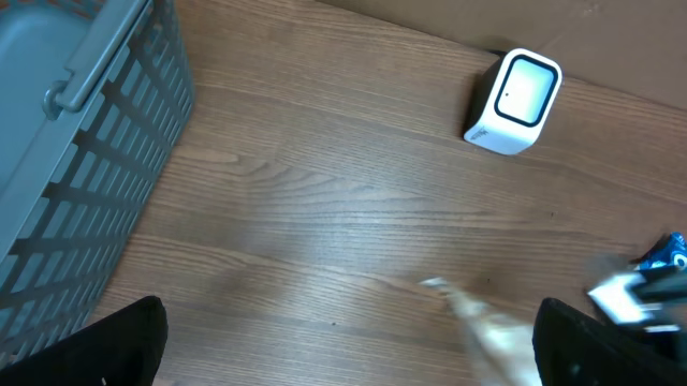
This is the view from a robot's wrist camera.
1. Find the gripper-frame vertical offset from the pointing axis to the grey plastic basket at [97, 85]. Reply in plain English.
For the arm to point straight at the grey plastic basket at [97, 85], its up/down shift in gripper coordinates is 0.042 meters up.
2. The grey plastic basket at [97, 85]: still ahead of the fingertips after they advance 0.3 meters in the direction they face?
No.
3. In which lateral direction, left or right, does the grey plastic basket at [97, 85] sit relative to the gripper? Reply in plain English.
With respect to the fingers, the grey plastic basket at [97, 85] is located on the left.
